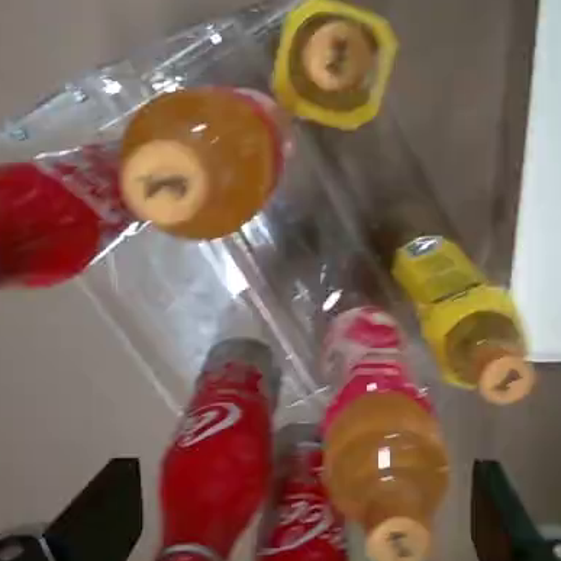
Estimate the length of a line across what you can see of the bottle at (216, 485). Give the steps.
Physical size ≈ 4.7 cm
Endpoints: (162, 477), (265, 493)
Size in the image = √((265 − 162)² + (493 − 477)²) = 104 px
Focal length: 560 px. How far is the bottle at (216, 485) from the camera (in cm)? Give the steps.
Distance = focal length × physical size / size in the image = 560 × 4.7 / 104 = 25.3 cm
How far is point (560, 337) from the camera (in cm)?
53.5
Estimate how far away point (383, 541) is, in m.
0.244
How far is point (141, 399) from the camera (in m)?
0.540
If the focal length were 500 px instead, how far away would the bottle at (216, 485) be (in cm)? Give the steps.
Distance = focal length × physical size / size in the image = 500 × 4.7 / 104 = 22.6 cm
